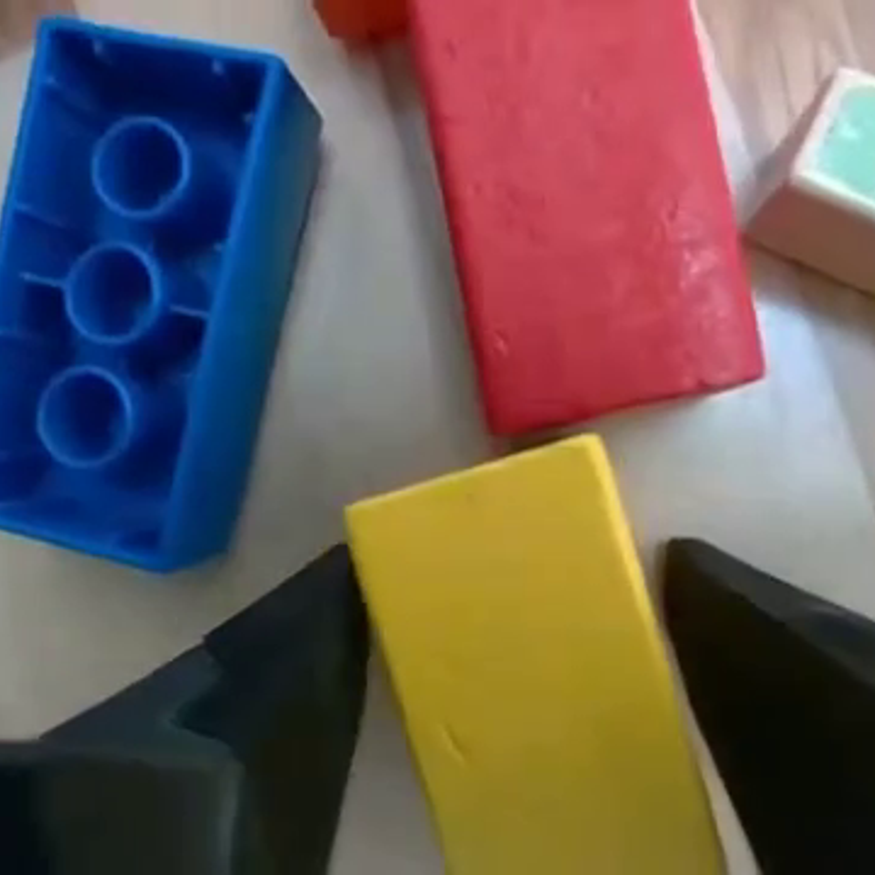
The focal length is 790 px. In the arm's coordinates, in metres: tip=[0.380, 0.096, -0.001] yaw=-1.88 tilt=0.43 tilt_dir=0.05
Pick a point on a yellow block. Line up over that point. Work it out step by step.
Yellow block: at (501, 579)
Going straight down, the gripper lands at: (532, 577)
Gap right in the image ≈ -0.001 m
Gap up in the image ≈ 0.003 m
Image right, in the arm's axes = (cos(yaw), sin(yaw)) = (cos(-1.88), sin(-1.88)) = (-0.304, -0.953)
Image up, in the arm's axes = (-sin(yaw), cos(yaw)) = (0.953, -0.304)
Move = gap right * image right + gap up * image up = -0.001 * (-0.304, -0.953) + 0.003 * (0.953, -0.304) = (0.003, 0.000) m
New position = tip + move = (0.380, 0.096) + (0.003, 0.000) = (0.383, 0.096) m
Length of the move = sqrt(0.003^2 + 0.000^2) = 0.003 m
Lined up before moving (within 0.02 m)? 0.003 < 0.02, so yes
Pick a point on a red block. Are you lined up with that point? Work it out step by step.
Red block: at (567, 88)
Going straight down, the gripper lands at: (532, 577)
Gap right in the image ≈ 0.006 m
Gap up in the image ≈ 0.053 m
Image right, in the arm's axes = (cos(yaw), sin(yaw)) = (cos(-1.88), sin(-1.88)) = (-0.304, -0.953)
Image up, in the arm's axes = (-sin(yaw), cos(yaw)) = (0.953, -0.304)
Move = gap right * image right + gap up * image up = 0.006 * (-0.304, -0.953) + 0.053 * (0.953, -0.304) = (0.049, -0.022) m
New position = tip + move = (0.380, 0.096) + (0.049, -0.022) = (0.429, 0.074) m
Length of the move = sqrt(0.049^2 + (-0.022)^2) = 0.054 m
Lined up (within 0.02 m)? 0.054 >= 0.02, so no
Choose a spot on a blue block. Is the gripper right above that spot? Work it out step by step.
Blue block: at (166, 159)
Going straight down, the gripper lands at: (532, 577)
Gap right in the image ≈ -0.044 m
Gap up in the image ≈ 0.053 m
Image right, in the arm's axes = (cos(yaw), sin(yaw)) = (cos(-1.88), sin(-1.88)) = (-0.304, -0.953)
Image up, in the arm's axes = (-sin(yaw), cos(yaw)) = (0.953, -0.304)
Move = gap right * image right + gap up * image up = -0.044 * (-0.304, -0.953) + 0.053 * (0.953, -0.304) = (0.064, 0.026) m
New position = tip + move = (0.380, 0.096) + (0.064, 0.026) = (0.444, 0.122) m
Length of the move = sqrt(0.064^2 + 0.026^2) = 0.069 m
Lined up (within 0.02 m)? 0.069 >= 0.02, so no
